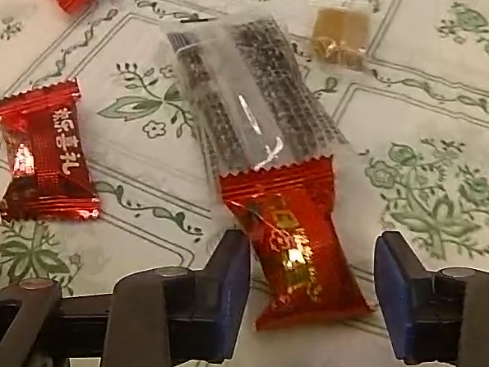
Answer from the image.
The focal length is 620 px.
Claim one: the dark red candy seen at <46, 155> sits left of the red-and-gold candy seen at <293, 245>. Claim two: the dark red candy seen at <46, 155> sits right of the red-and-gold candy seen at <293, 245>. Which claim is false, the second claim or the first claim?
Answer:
The second claim.
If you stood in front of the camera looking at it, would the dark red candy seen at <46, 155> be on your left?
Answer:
No.
